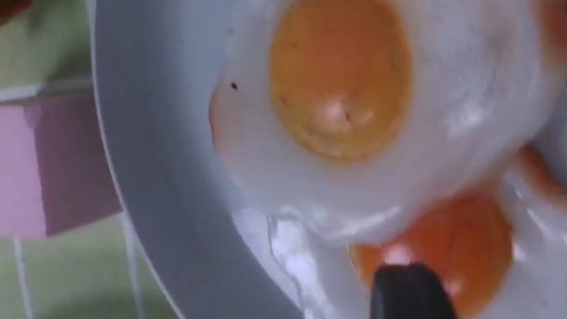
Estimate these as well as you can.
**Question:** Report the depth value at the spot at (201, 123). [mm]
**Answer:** 230

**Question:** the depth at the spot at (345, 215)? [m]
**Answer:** 0.201

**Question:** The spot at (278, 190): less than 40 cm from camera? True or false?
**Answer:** True.

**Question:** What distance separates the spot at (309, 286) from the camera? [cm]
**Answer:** 22.0

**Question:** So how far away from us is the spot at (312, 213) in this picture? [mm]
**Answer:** 208

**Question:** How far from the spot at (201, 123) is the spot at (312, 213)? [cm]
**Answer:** 4.3

